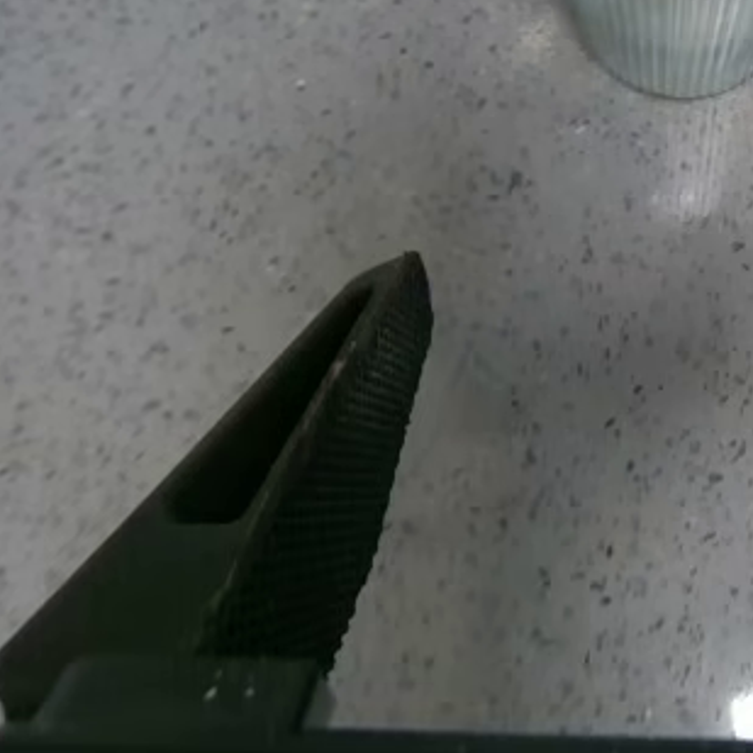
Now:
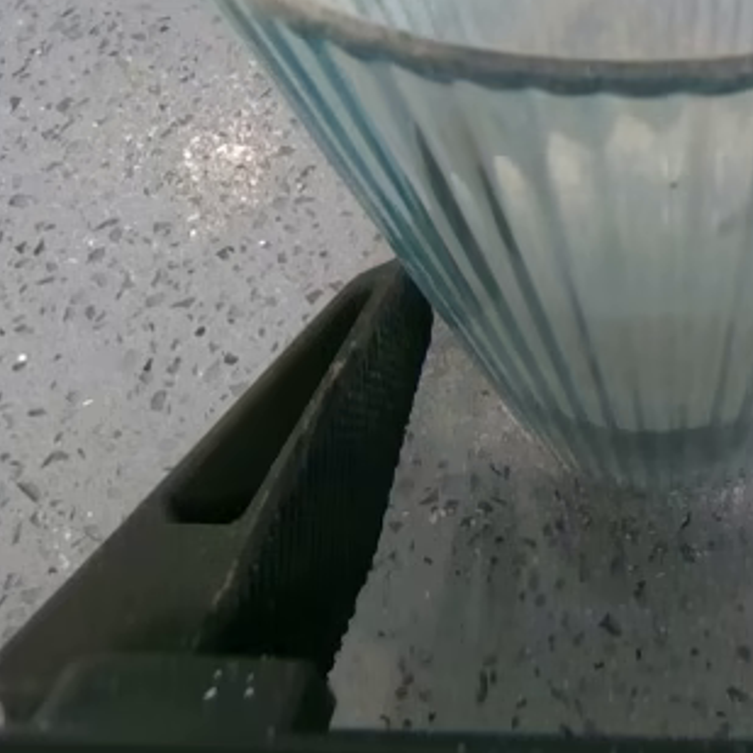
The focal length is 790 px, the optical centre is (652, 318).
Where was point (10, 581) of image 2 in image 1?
[357, 199]
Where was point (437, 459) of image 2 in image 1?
[571, 101]
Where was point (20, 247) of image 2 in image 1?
[260, 15]
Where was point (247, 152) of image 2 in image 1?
out of view
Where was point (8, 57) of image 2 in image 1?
out of view
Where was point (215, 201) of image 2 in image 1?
out of view
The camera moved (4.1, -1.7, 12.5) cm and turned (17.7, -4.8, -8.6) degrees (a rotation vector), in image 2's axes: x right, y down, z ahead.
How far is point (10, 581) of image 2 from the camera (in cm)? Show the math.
Same point in image 1: (357, 199)
Lens distortion: too large to triangulate
Estimated depth ≈ 13.8 cm
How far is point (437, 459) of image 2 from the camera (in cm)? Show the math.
Same point in image 1: (571, 101)
Lens distortion: small
Without the rotation = (571, 101) rotated by (-17.7, 4.8, 8.6) degrees = (653, 346)
Shift in x = 653 - 437 = 216 px
Pixels from centre = 653 - 652 = 1 px
Depth = (focal length * move right - pixels from centre * move ahead) / shift = (790 * 4.1 - 1 * 12.5) / 216 = (3239 - 12.5) / 216 = 3226.5 / 216 = 14.9 cm
